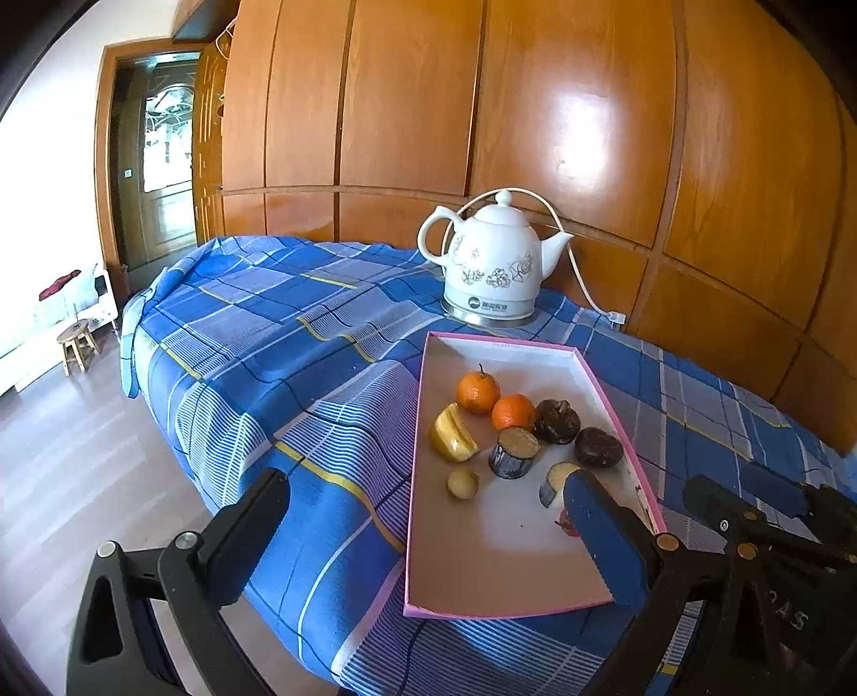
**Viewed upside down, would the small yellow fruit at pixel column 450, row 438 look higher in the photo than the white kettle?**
Yes.

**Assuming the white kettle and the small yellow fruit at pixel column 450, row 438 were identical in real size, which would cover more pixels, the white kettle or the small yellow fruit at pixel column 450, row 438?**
The small yellow fruit.

